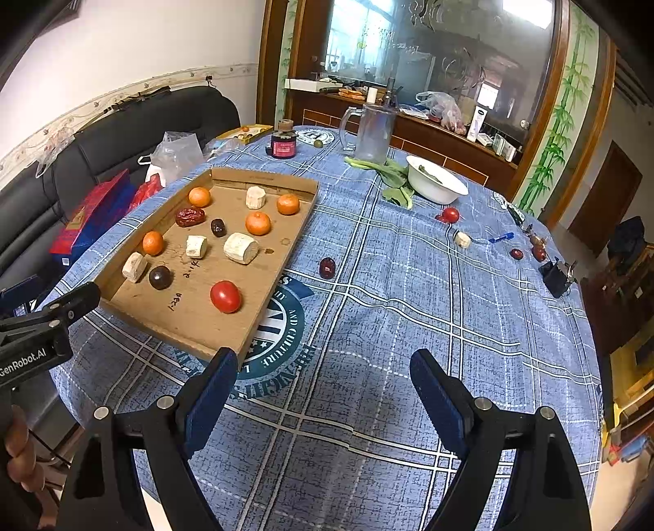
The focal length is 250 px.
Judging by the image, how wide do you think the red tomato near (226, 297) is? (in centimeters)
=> 3.6 centimeters
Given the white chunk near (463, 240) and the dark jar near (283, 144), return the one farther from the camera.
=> the dark jar
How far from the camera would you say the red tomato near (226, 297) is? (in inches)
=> 9.0 inches
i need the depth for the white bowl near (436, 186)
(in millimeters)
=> 427 millimeters
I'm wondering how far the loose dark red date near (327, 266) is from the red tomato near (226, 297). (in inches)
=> 4.7 inches
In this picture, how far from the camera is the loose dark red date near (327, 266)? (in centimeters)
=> 29.1 centimeters
